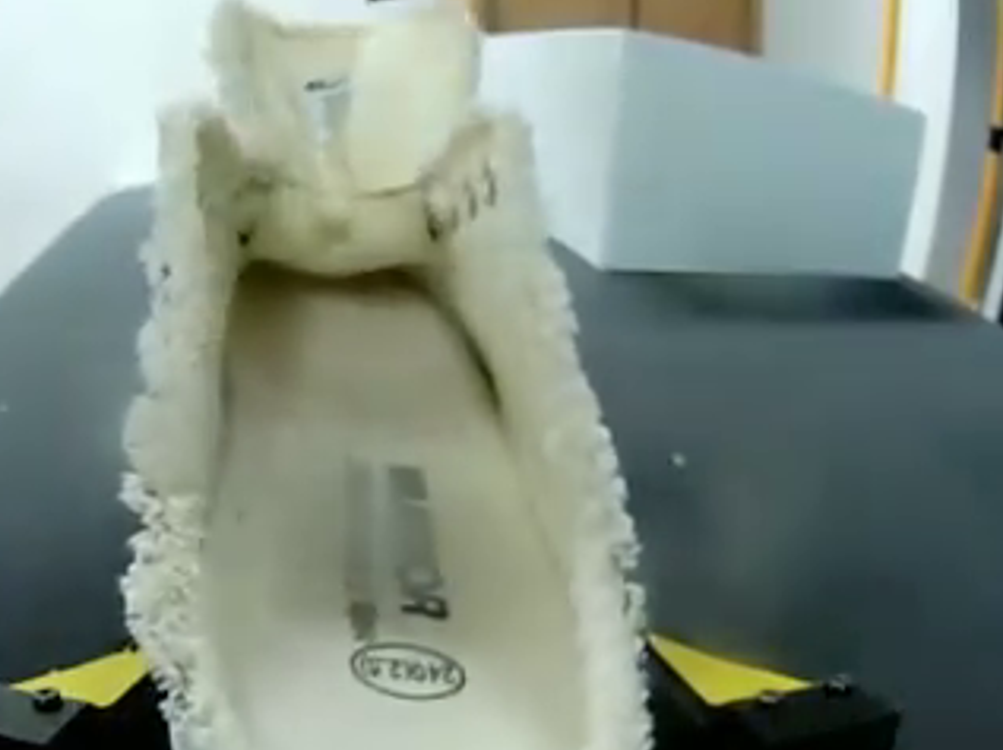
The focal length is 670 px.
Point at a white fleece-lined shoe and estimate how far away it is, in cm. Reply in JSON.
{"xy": [384, 599], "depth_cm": 10.7}
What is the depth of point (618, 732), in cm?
7.4
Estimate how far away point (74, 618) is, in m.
0.137
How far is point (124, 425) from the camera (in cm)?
21.4
